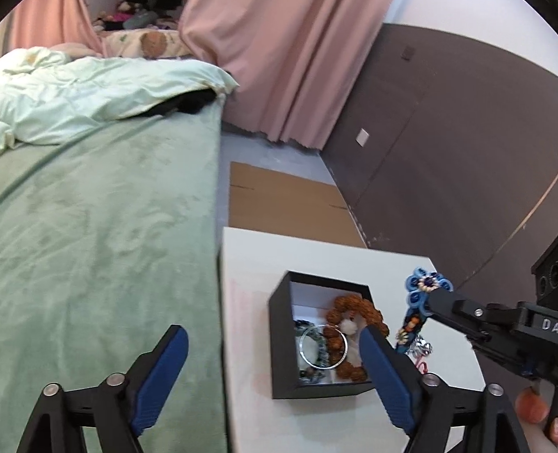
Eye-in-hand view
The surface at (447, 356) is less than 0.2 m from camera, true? Nope.
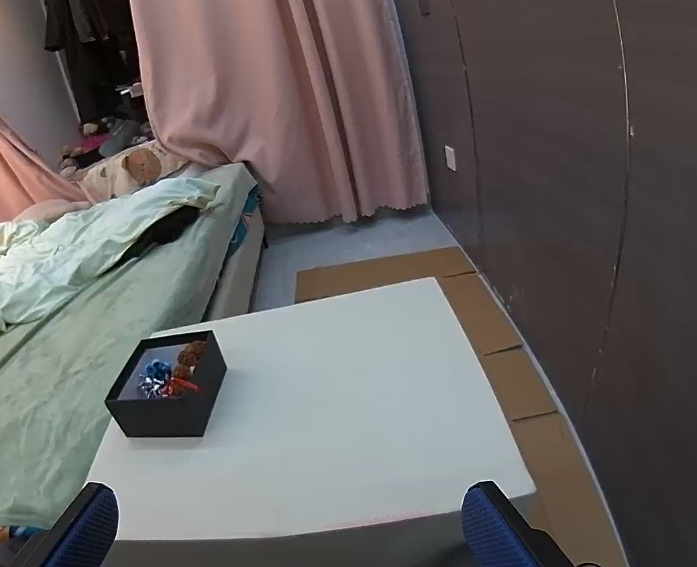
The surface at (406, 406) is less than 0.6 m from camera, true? Yep.
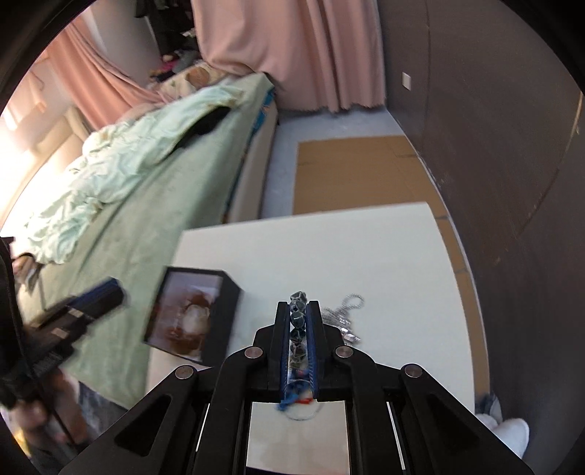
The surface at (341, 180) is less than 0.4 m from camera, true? Nope.
